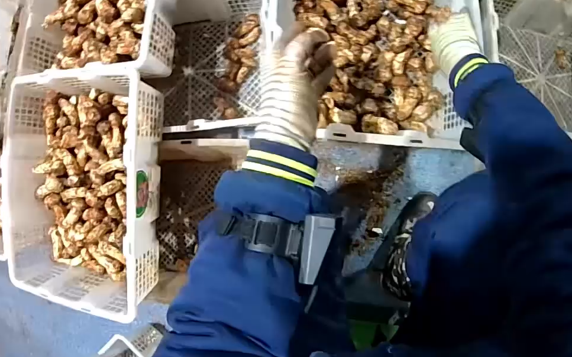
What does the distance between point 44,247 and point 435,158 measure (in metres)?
0.973

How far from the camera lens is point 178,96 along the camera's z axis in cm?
90.4

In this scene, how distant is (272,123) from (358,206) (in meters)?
0.565

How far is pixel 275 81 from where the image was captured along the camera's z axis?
13.78 inches

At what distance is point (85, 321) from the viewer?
0.992 meters

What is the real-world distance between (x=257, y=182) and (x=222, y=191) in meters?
0.039

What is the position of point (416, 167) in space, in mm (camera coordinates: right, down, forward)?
(323, -25, 853)

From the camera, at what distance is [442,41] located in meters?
0.493

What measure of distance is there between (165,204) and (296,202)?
66.3 centimetres

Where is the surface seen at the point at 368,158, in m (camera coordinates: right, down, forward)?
(0.200, -0.048, 0.859)

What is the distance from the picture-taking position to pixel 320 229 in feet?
1.087

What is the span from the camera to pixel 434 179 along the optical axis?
2.764 ft

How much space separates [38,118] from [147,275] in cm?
44.6

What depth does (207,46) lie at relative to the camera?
2.923 feet

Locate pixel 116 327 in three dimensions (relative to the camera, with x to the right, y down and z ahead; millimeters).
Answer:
(-508, 463, 955)

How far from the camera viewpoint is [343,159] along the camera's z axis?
2.830 ft

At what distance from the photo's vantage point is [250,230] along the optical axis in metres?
0.335
